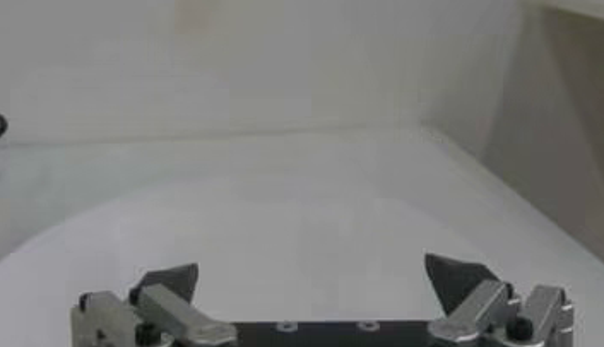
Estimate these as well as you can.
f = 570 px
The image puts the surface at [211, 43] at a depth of 60cm.
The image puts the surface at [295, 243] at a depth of 42cm.
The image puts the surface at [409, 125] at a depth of 68cm.
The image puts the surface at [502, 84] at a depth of 69cm.
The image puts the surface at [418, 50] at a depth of 65cm.
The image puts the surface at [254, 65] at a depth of 62cm.
